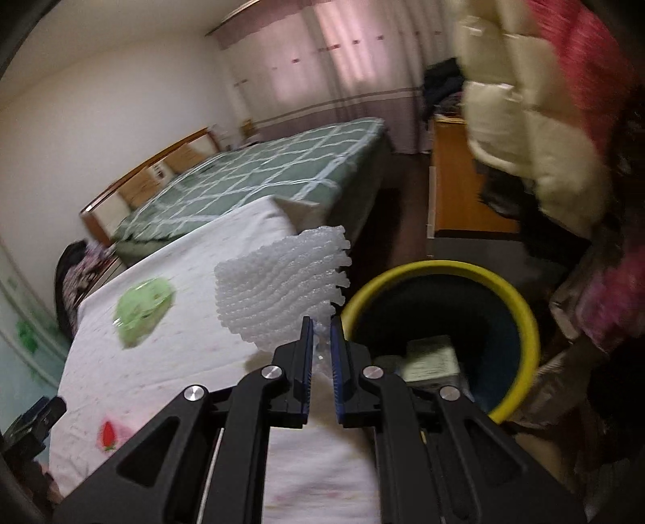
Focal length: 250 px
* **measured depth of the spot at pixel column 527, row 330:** 19.5 cm.
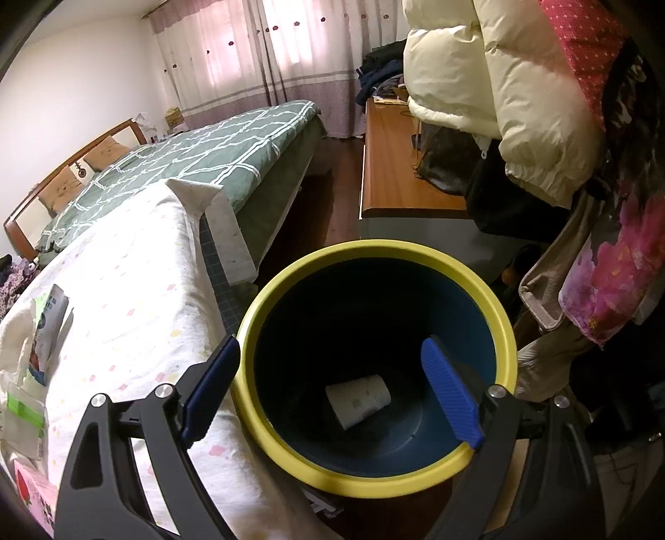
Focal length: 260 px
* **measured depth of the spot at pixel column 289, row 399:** 24.2 cm.
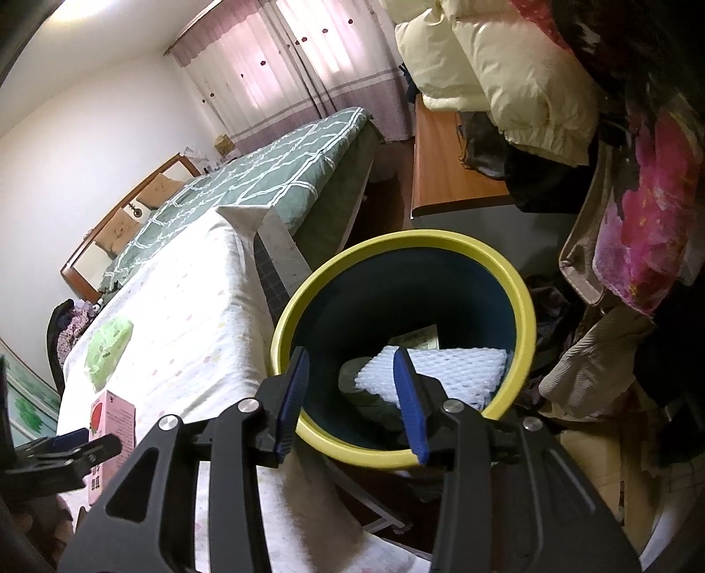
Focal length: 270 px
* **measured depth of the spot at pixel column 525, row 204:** 30.4 cm.
